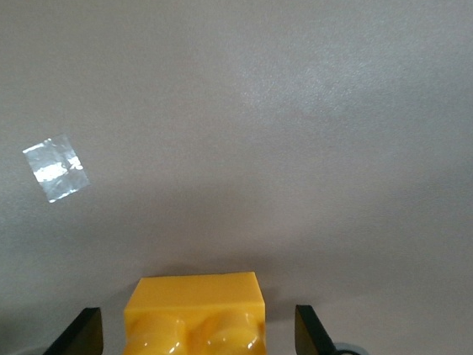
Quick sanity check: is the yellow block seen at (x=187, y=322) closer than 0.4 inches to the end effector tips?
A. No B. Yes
A.

